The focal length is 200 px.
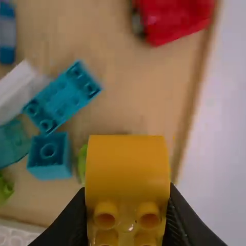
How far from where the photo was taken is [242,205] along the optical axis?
221 millimetres

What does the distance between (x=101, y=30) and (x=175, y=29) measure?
0.211 feet

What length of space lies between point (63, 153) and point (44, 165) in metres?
0.02

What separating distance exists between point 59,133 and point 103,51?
84 mm

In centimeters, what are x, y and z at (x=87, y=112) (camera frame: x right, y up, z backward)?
(-3.4, 0.9, -19.0)

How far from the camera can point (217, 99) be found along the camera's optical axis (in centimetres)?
19.9

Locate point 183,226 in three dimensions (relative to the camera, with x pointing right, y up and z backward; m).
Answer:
(0.018, -0.031, -0.060)

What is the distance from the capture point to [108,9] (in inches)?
6.91

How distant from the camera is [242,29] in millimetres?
190

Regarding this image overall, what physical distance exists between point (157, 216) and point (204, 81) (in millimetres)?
156

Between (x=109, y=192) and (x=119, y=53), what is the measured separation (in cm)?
14.0

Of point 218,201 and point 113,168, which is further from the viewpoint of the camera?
point 218,201

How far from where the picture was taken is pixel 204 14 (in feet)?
0.53

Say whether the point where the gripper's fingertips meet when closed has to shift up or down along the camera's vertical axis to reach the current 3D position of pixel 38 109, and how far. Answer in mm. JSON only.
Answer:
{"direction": "up", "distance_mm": 46}

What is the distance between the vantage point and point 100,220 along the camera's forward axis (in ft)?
0.25

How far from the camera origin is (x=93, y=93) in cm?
16.8

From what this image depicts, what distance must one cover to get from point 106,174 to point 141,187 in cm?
1.4

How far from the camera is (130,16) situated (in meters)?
0.18

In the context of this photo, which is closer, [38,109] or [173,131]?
[38,109]

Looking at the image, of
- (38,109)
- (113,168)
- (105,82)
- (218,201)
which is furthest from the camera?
(218,201)

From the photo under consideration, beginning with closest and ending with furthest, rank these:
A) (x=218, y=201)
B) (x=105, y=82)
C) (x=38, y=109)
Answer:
1. (x=38, y=109)
2. (x=105, y=82)
3. (x=218, y=201)

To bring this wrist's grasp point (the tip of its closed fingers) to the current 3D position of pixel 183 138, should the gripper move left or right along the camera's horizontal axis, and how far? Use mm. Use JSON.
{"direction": "right", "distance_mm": 62}

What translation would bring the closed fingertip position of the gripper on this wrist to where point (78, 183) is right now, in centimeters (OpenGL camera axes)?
(-4.4, -2.5, -10.6)

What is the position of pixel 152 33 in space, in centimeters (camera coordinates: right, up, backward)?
(2.3, 7.0, -15.7)

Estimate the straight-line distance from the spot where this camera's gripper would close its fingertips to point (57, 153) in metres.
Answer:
0.09

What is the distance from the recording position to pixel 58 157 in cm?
16.7

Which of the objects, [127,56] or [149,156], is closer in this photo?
[149,156]
